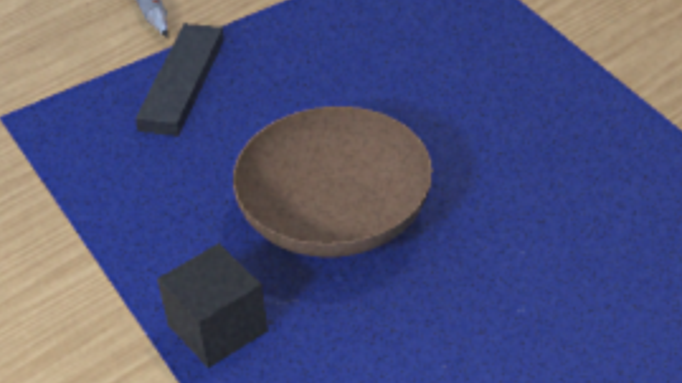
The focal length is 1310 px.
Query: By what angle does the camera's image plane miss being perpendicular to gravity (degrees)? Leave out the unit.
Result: 46
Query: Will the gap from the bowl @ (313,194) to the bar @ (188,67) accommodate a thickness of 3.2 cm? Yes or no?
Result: yes
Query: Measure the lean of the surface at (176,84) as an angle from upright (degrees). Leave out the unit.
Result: 89
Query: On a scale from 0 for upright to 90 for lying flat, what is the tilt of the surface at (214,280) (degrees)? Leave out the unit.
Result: 90
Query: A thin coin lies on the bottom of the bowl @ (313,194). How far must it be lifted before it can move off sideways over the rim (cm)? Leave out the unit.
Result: 3.1
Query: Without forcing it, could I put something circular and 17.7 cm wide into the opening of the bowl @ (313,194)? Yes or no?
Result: no
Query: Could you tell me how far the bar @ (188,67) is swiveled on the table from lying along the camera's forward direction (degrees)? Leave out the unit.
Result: 16
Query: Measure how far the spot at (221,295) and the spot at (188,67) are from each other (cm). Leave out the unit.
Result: 22.0
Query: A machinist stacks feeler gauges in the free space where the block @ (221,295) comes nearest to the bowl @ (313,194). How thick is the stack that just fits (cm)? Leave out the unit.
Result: 2.5
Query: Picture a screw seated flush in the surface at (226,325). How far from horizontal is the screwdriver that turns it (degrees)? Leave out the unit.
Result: 0
